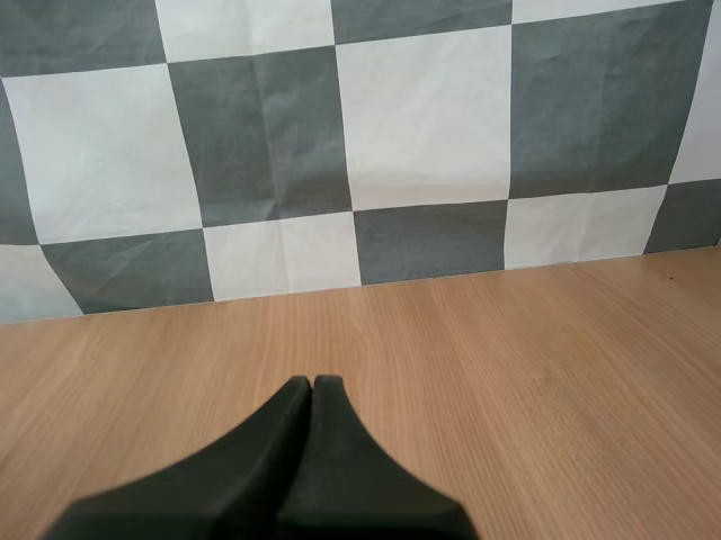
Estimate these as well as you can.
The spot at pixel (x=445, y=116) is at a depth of 407 millimeters.
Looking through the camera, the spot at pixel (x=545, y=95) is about 395 millimeters away.
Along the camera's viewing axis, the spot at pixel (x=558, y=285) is 435 millimeters out.
